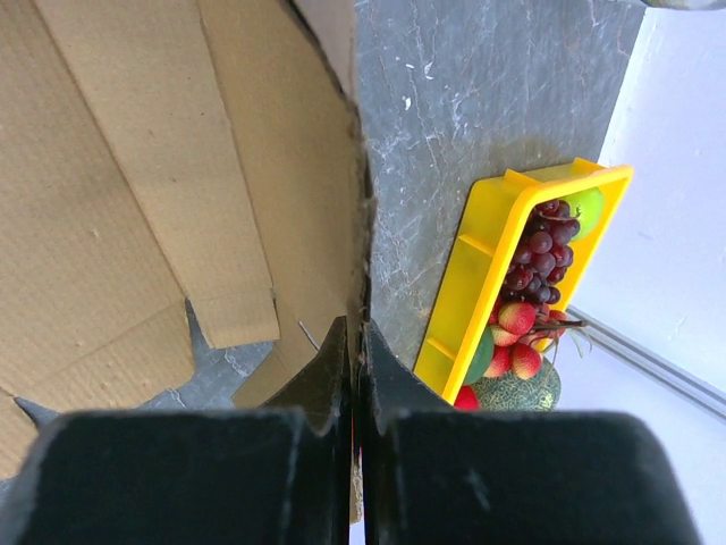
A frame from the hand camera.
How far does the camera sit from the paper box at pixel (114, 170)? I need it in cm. I'd estimate 19.3 centimeters.
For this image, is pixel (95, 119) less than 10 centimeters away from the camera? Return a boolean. false
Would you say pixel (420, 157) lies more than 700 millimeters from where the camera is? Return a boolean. false
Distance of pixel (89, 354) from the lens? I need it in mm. Looks like 225 millimeters.
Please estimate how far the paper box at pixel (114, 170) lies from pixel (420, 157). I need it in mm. They're about 208 millimeters apart.
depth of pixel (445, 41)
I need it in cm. 28.5 centimeters or so.
